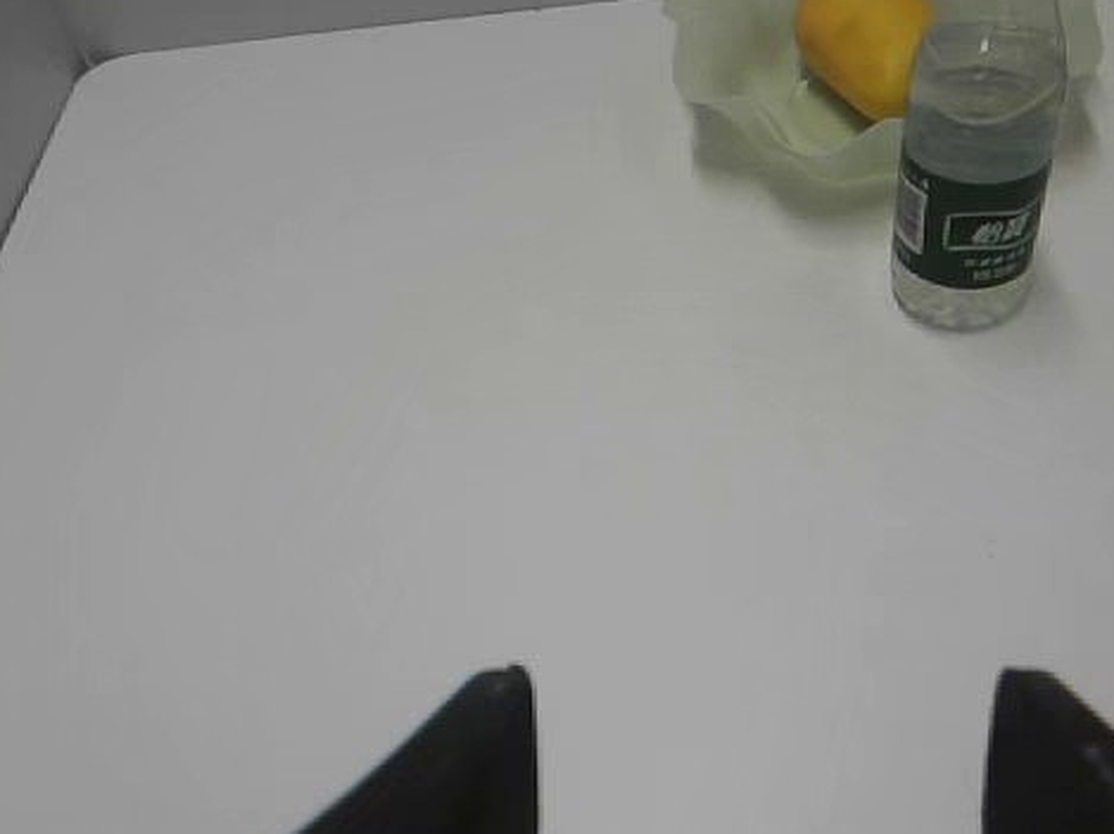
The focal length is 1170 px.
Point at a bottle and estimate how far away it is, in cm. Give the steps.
Position in the image: (986, 79)
Opposite edges: (910, 106), (1055, 129)
Size in the image = sqrt((1055 - 910)^2 + (129 - 106)^2) = 147 px
Physical size ≈ 5.4 cm
Distance from the camera = focal length * physical size / size in the image = 1170 * 5.4 / 147 = 43.0 cm
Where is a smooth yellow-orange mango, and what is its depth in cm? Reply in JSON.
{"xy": [861, 20], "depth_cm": 56.2}
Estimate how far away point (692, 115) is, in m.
0.610
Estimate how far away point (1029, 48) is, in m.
0.411
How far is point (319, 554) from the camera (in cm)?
43.8
